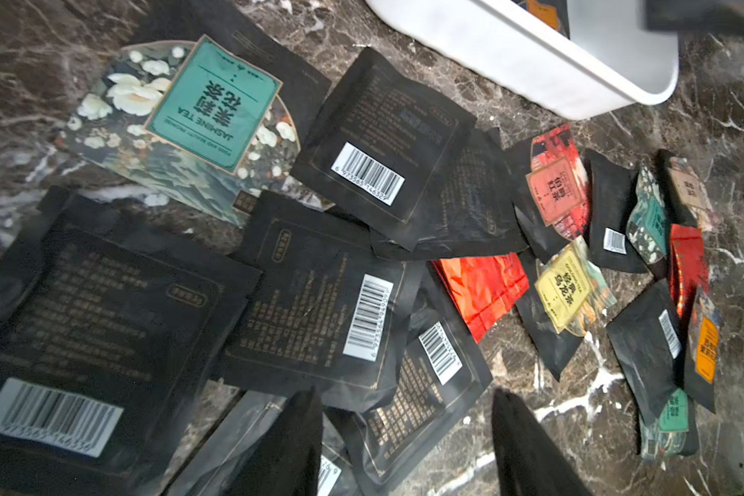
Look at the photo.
1. Quick one: lateral offset from the jaws to the black bag at (77, 353)?
left by 12.2 cm
2. Project the fingertip-to-black bag at (77, 353) vector onto the approach axis: how long is it?
2.6 cm
